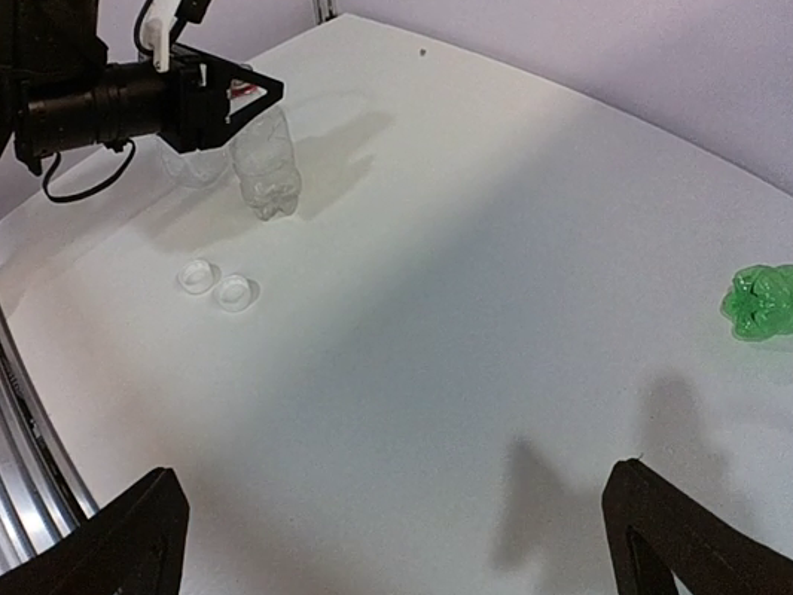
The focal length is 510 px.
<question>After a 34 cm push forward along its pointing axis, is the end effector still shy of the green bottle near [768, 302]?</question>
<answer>No.</answer>
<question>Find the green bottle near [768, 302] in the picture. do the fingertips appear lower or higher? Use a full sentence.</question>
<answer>The fingertips are lower in the picture.</answer>
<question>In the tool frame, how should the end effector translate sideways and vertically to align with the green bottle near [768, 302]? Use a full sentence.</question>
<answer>The in-plane displacement from the gripper axis to the green bottle near [768, 302] amounts to 30 cm to the right and 9 cm down.</answer>
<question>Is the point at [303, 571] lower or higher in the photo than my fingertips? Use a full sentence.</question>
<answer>The point at [303, 571] is lower in the photo.</answer>
